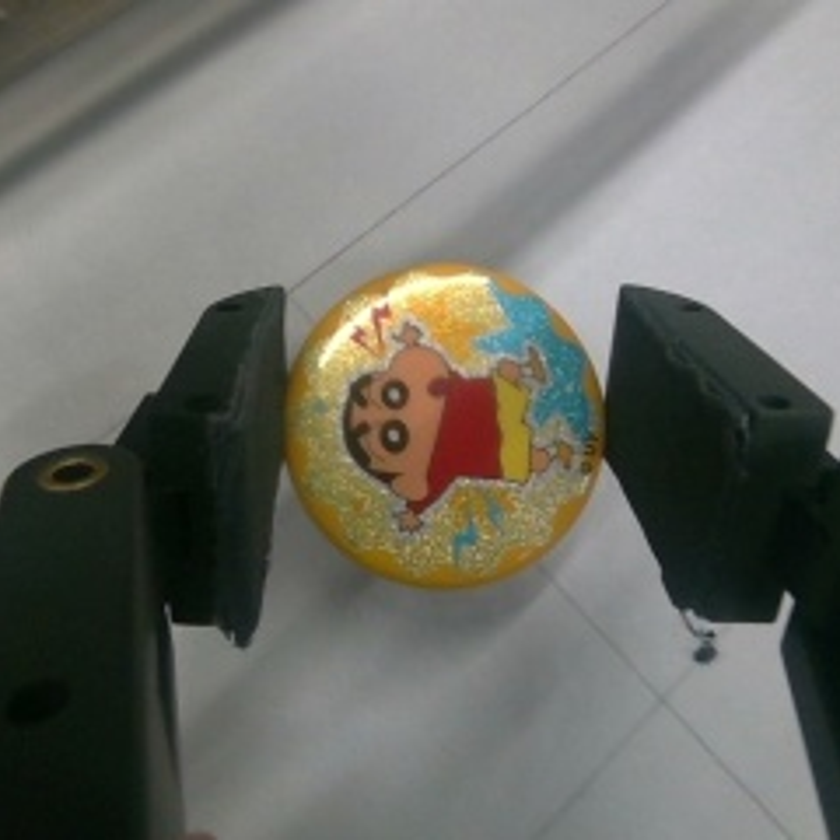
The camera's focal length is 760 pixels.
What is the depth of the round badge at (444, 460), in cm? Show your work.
Physical size ≈ 4.3 cm
Edges: (444, 267), (444, 586)
Size in the image = 586 - 267 = 319 px
Depth = focal length * physical size / size in the image = 760 * 4.3 / 319 = 10.2 cm
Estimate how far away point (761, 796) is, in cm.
11.7
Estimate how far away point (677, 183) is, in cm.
14.6
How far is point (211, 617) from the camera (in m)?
0.086
